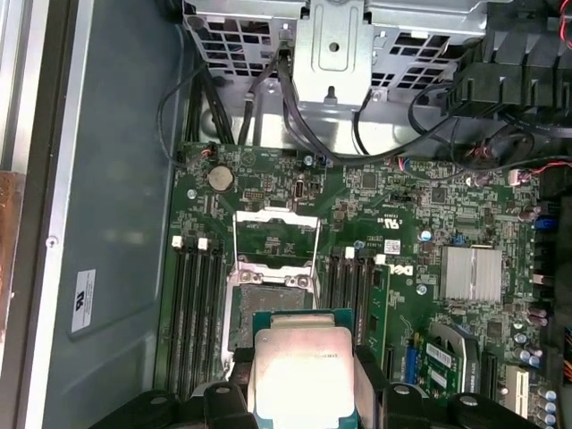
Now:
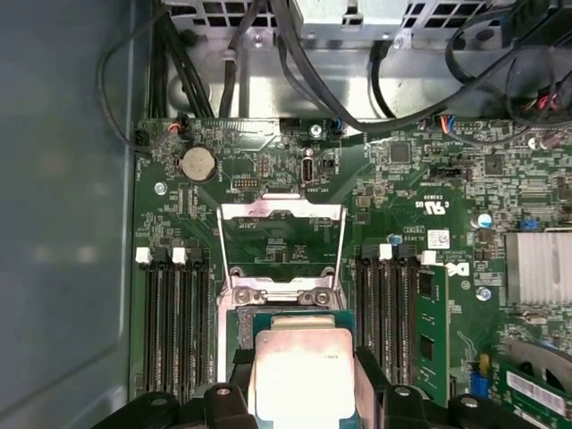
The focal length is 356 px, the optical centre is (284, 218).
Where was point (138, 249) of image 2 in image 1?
[174, 237]
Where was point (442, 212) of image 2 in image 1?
[397, 227]
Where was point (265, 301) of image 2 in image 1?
[261, 282]
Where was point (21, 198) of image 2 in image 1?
[115, 200]
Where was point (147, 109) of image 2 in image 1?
[184, 133]
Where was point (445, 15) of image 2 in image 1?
[411, 81]
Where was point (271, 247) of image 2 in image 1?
[269, 243]
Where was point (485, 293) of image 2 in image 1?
[423, 289]
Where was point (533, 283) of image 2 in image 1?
[459, 285]
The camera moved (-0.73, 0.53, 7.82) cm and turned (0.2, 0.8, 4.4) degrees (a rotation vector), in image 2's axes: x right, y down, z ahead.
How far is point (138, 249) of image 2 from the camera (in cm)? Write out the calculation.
In image 1: (174, 237)
Lens distortion: small
Without the rotation = (174, 237) rotated by (-0.2, -0.8, -4.4) degrees = (170, 247)
Parallax in x = 170 - 138 = 32 px
Pixels from centre = 170 - 284 = -114 px
Depth = (focal length · move right - pixels from centre · move ahead) / parallax = (356 · (-0.73) - (-114) · 7.82) / 32 = (-259.88 - (-891.48)) / 32 = 631.6 / 32 = 19.7 cm
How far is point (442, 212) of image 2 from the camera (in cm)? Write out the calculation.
In image 1: (397, 227)
Lens distortion: small
Without the rotation = (397, 227) rotated by (-0.2, -0.8, -4.4) degrees = (392, 220)
Parallax in x = 392 - 442 = -50 px
Pixels from centre = 392 - 284 = 108 px
Depth = (focal length · move right - pixels from centre · move ahead) / parallax = (356 · (-0.73) - 108 · 7.82) / (-50) = (-259.88 - 844.56) / (-50) = -1104.44 / (-50) = 22.1 cm
